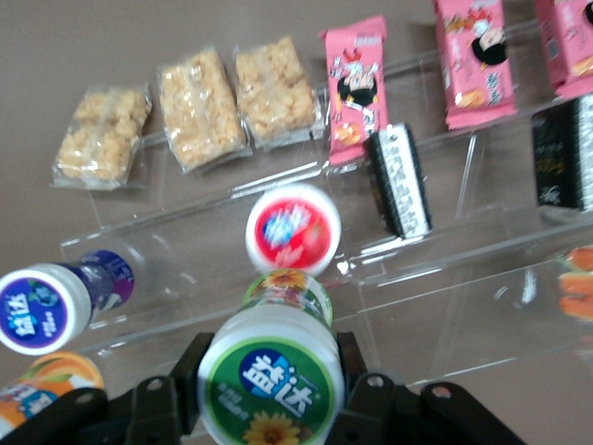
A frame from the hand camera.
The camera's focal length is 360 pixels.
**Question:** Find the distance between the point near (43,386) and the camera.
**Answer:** It's roughly 20.3 cm from the lens.

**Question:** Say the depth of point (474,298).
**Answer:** I'd estimate 37.3 cm.

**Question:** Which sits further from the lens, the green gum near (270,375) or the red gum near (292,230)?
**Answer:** I'd go with the red gum.

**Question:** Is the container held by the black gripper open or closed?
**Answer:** It is closed, with its lid on.

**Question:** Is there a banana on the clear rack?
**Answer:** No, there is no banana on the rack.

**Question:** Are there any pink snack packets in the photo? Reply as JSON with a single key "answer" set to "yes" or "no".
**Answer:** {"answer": "yes"}

